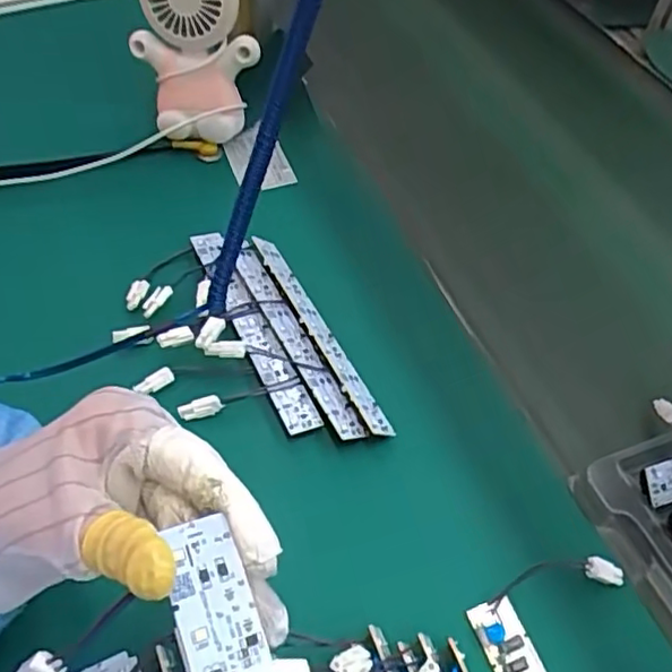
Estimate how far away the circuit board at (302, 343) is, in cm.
48.6
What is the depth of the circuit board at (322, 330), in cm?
49.2
